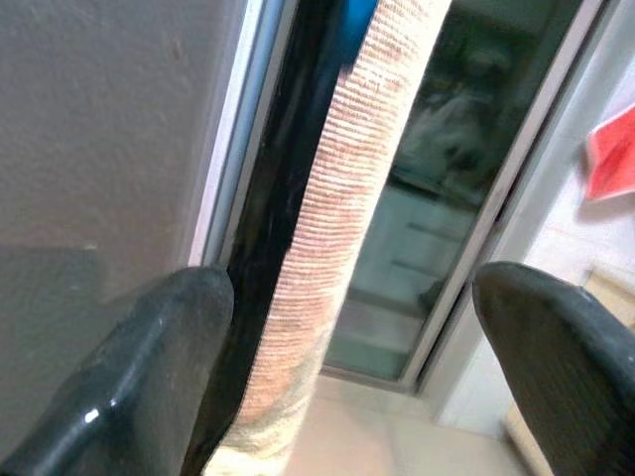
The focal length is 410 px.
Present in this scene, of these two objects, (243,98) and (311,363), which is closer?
(243,98)

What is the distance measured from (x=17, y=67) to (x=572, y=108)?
1332 mm

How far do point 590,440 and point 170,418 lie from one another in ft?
0.22

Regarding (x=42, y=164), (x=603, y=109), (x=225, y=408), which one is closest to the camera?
(x=42, y=164)

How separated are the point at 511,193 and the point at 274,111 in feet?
4.23

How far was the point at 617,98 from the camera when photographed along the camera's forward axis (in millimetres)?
1004

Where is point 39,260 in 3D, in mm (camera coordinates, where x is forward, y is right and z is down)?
(93, -65, 5)

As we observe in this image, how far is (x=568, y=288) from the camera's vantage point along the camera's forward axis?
0.249 feet

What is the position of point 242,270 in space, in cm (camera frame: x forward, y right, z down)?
(9.6, -1.8, 0.8)

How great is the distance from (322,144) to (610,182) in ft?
3.96

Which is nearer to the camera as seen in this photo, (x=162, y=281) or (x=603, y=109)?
(x=162, y=281)

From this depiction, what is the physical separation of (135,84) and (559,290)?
0.09 m

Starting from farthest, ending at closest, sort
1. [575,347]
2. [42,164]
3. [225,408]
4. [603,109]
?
[603,109] > [225,408] > [42,164] > [575,347]

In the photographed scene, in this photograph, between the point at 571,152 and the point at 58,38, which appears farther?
the point at 571,152

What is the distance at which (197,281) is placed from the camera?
0.287ft

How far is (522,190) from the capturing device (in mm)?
1204

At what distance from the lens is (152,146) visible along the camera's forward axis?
8.6 centimetres

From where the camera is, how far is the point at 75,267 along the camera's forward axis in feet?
0.31

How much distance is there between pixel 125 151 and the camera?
0.09m

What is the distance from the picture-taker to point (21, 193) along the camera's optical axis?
0.09 metres

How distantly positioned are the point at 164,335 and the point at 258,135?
1.74 inches

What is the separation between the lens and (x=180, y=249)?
96 mm

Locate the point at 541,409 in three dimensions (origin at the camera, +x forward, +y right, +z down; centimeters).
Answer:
(7.4, 4.1, 3.1)
